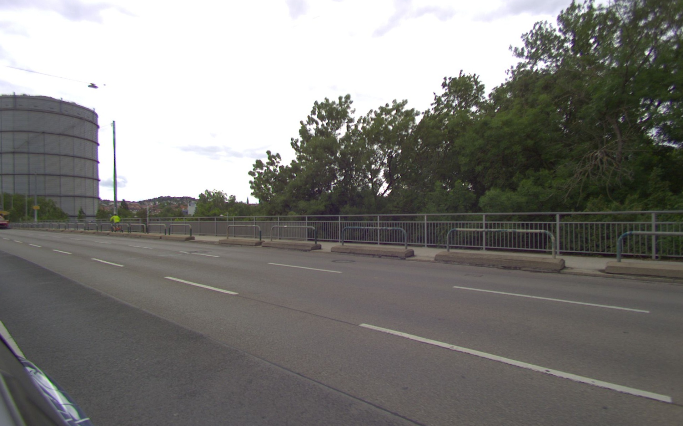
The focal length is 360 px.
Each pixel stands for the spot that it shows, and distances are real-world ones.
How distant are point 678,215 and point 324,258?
10910mm

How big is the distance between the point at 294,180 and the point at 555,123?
1430 centimetres

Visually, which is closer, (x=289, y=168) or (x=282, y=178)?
(x=282, y=178)

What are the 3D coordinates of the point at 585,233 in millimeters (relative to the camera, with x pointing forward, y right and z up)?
(10936, 7402, -603)

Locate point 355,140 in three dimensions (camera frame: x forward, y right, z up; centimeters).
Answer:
(1993, 79, 394)

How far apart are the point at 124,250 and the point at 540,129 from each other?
1949cm

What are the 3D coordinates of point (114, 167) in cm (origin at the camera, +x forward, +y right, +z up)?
(3900, -2519, 489)

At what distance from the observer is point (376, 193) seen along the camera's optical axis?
815 inches

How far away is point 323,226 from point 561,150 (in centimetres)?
1204

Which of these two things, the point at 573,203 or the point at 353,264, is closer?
the point at 353,264

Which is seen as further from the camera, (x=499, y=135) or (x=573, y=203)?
(x=499, y=135)

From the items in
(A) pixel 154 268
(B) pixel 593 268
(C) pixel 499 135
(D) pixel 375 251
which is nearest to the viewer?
(B) pixel 593 268

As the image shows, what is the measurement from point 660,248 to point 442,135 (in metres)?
12.8

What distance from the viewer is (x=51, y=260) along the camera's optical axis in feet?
41.7

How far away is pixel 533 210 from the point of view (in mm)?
14385

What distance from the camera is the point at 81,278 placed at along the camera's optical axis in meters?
8.75

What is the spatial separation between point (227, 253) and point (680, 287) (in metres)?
13.4

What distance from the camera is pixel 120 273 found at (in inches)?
373

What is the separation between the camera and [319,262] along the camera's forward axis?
11.4 meters

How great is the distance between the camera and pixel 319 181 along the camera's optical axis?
758 inches

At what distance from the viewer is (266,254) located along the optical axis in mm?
14011

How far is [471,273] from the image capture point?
8921 millimetres

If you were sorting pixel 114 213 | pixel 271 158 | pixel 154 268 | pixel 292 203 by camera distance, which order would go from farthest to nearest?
pixel 114 213
pixel 271 158
pixel 292 203
pixel 154 268
